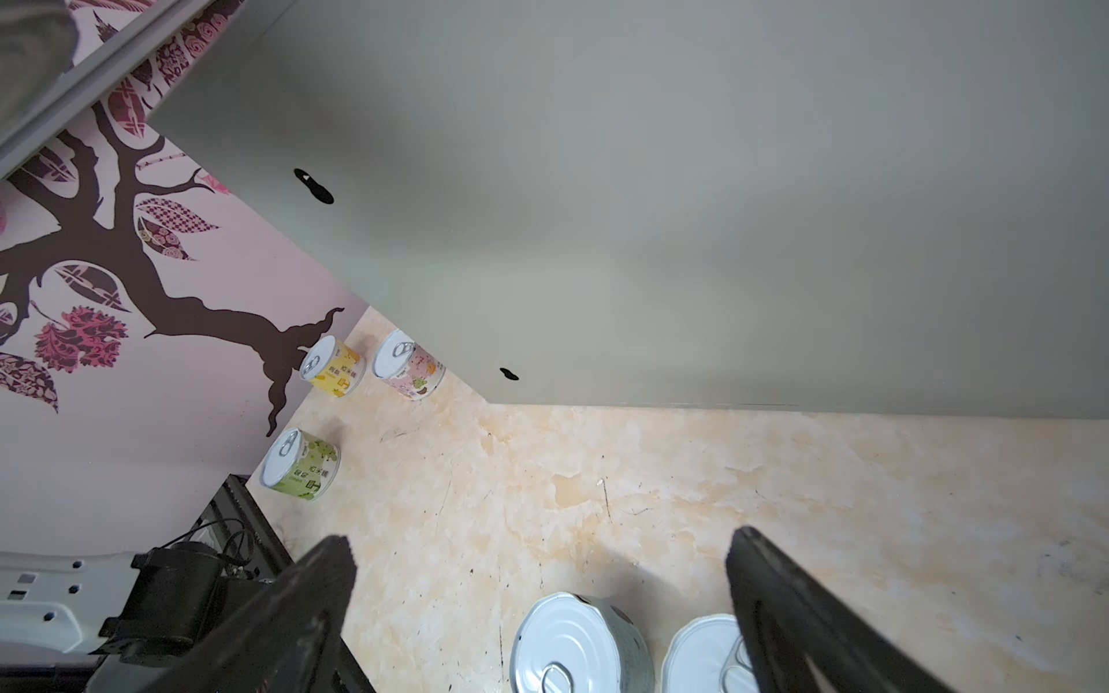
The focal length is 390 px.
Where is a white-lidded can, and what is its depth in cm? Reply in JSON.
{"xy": [579, 648], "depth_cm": 23.5}
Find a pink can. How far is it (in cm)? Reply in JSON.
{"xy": [406, 367], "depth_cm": 48.7}
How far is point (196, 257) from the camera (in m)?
0.610
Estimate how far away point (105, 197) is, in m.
0.530
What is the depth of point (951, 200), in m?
0.145
